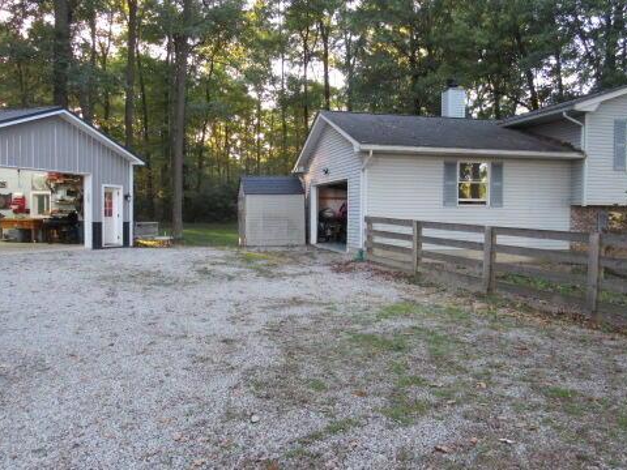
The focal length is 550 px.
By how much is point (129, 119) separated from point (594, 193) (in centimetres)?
2098

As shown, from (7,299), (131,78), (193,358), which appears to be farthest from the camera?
(131,78)

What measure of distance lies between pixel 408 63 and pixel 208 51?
13.6 metres

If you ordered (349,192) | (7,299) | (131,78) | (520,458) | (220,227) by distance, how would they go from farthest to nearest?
(220,227) > (131,78) > (349,192) > (7,299) > (520,458)

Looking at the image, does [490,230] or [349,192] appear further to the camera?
[349,192]

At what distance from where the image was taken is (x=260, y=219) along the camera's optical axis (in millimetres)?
17891

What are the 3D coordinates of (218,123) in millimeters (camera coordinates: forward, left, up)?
(39922, 6843, 8098)

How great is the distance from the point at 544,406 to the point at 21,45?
78.4 feet

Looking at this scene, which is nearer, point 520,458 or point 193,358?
point 520,458

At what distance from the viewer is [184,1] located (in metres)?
23.2

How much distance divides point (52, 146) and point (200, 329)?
38.3ft

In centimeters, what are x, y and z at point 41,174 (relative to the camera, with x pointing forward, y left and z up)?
(1988, 972, 217)

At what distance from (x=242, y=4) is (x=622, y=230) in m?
18.7

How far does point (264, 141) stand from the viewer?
4189 cm

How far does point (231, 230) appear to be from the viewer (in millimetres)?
28412

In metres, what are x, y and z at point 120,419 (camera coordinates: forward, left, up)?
(3.69, 1.28, -1.23)

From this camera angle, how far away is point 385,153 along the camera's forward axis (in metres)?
13.9

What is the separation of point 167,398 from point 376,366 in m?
1.79

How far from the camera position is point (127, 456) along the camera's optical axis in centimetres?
317

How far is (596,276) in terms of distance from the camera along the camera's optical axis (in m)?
6.70

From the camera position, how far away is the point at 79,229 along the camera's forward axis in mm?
18505

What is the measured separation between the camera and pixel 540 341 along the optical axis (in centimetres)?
567

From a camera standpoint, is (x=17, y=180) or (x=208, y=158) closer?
(x=17, y=180)
